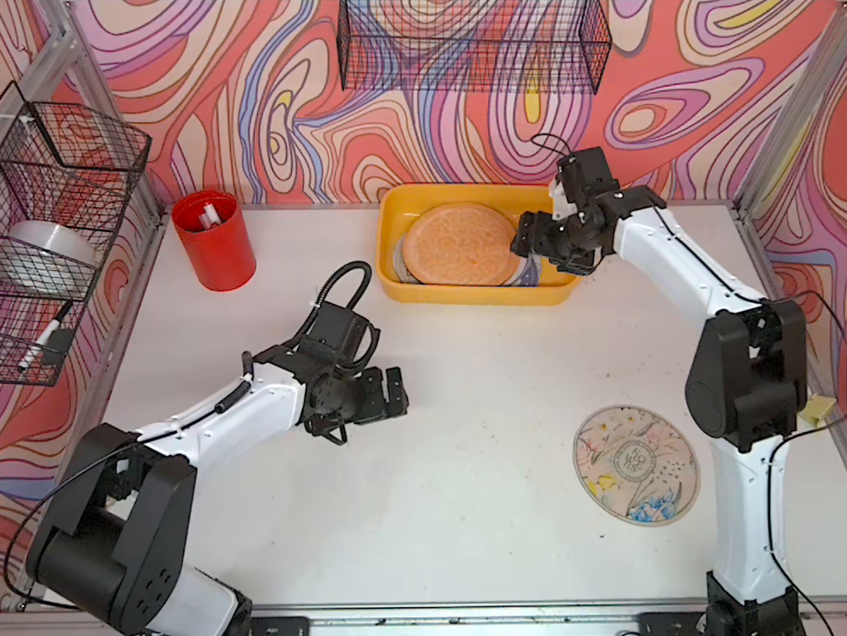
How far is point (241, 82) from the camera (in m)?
1.057
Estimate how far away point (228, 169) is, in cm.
120.2
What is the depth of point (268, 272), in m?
1.125
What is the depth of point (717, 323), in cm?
56.8
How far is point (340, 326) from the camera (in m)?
0.724
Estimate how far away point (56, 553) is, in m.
0.447
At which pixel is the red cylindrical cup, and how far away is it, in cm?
(213, 227), 102.0 cm
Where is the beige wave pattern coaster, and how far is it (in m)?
(633, 463), 0.898 m
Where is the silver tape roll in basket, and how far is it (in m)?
(41, 258), 0.709 m
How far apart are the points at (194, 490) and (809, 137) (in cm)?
110.7
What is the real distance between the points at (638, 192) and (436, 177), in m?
0.543
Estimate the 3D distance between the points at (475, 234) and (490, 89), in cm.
25.7
